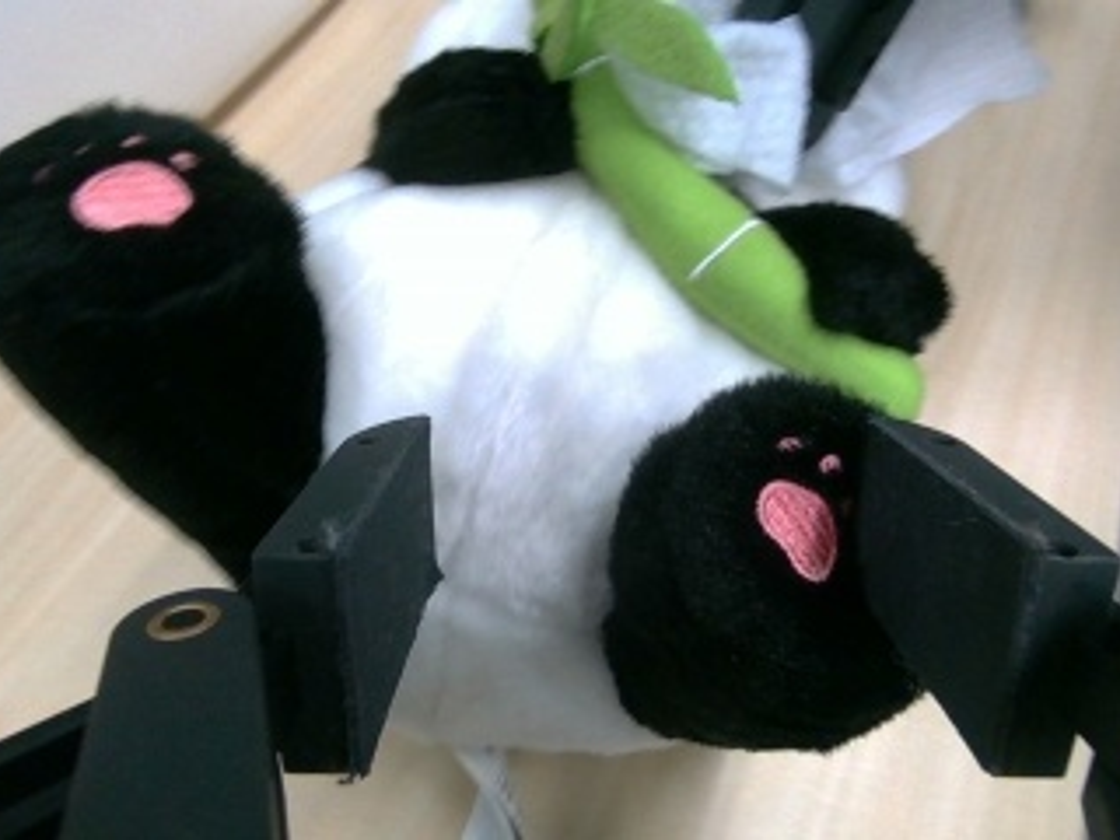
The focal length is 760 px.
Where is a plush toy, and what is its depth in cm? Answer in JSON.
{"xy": [218, 323], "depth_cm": 10.5}
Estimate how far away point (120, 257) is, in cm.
9.9
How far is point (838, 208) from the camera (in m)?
0.140
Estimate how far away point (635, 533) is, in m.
0.097
